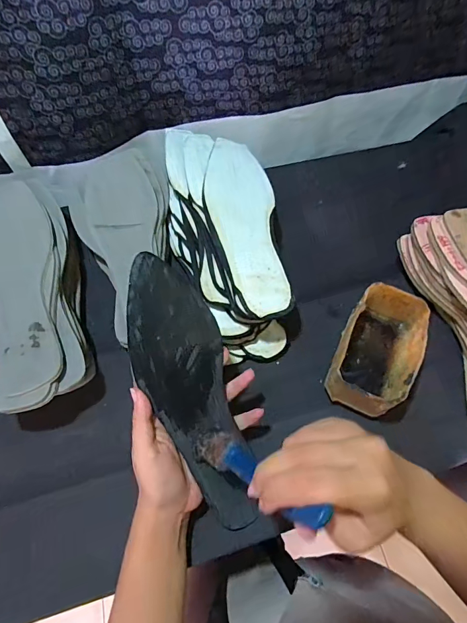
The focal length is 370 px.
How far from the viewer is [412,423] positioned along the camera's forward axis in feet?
2.362

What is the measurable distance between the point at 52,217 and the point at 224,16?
0.409 meters

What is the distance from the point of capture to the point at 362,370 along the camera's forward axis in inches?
16.72

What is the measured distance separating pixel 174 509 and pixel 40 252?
0.305m

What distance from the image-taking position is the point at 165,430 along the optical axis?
0.325 meters

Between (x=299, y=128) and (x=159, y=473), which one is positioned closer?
(x=159, y=473)

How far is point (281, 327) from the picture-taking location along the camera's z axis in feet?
1.448

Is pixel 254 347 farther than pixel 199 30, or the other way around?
pixel 199 30

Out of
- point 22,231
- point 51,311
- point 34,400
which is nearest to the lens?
point 34,400

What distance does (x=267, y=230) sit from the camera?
0.440 m

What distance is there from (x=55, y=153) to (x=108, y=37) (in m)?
0.195

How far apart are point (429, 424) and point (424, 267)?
391 mm

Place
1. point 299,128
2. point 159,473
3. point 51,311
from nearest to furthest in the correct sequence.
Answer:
point 159,473 < point 51,311 < point 299,128

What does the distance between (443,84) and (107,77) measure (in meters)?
0.666

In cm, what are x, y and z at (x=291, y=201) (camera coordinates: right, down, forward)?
(8.8, -16.7, 56.9)

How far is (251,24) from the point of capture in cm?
57.9

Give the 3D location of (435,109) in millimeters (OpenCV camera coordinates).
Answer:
(438, -438, 812)

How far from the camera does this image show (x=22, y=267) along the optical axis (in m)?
0.414

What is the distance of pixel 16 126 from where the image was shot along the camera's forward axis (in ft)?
1.876

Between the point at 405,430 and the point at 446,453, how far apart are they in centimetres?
7.5

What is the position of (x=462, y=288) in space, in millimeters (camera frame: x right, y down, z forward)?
(242, -24, 396)

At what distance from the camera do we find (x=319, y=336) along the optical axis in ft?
1.474

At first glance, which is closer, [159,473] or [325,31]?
[159,473]
